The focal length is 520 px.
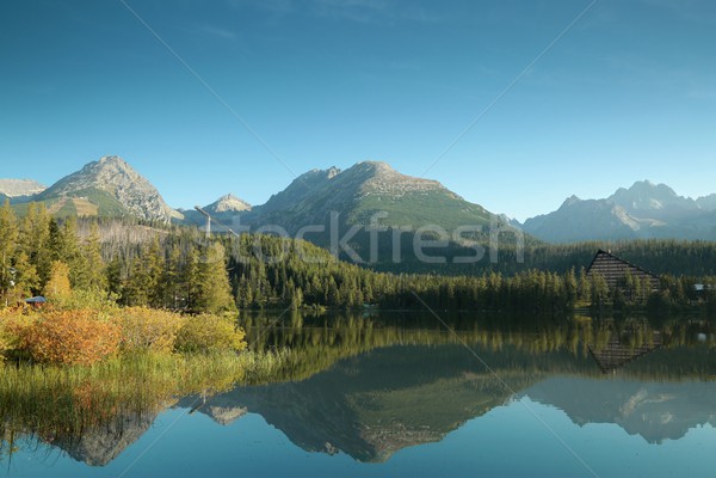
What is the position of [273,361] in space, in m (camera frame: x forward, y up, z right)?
(39.78, -9.32, -6.41)

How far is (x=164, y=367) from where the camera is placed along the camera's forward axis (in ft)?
101

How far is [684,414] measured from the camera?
25.3 m

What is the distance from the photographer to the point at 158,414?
917 inches

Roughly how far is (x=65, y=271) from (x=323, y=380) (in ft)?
176

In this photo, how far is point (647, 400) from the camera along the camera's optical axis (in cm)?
2811

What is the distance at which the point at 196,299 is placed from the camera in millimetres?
73938

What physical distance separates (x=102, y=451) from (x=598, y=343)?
2056 inches

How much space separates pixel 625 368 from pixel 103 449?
35445 millimetres

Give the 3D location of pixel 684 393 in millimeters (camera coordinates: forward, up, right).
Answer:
(29812, -8827, 18643)

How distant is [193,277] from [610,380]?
56652 millimetres

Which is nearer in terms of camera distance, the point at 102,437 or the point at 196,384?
the point at 102,437

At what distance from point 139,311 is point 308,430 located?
16.6 m

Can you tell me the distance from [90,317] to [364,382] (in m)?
17.3

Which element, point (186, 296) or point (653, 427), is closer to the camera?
point (653, 427)

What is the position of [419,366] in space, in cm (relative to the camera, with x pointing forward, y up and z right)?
(4162, -1014, 490)

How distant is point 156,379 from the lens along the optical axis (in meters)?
28.3

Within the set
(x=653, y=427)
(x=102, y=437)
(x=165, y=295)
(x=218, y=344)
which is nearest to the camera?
(x=102, y=437)

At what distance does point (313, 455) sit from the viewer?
64.7ft

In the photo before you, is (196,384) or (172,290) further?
(172,290)

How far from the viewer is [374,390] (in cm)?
3186

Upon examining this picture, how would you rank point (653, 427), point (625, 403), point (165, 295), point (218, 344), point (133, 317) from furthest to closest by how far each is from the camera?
point (165, 295) → point (218, 344) → point (133, 317) → point (625, 403) → point (653, 427)

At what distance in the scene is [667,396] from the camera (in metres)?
29.3
